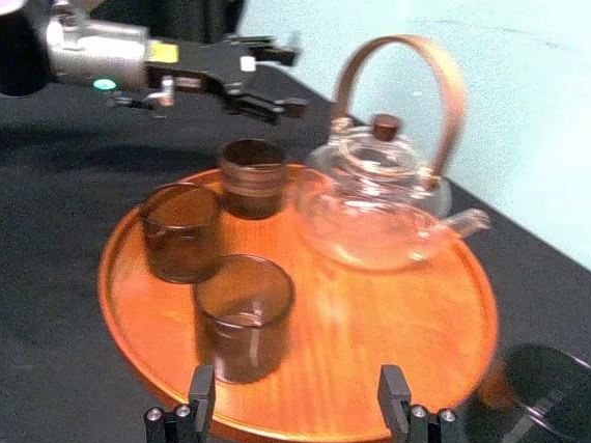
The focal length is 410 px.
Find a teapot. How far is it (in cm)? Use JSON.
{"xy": [371, 201], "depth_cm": 33.9}
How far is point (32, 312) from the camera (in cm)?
30.5
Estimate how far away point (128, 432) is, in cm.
24.3
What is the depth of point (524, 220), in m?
0.477
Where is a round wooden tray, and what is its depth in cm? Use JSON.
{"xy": [424, 319], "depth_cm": 33.5}
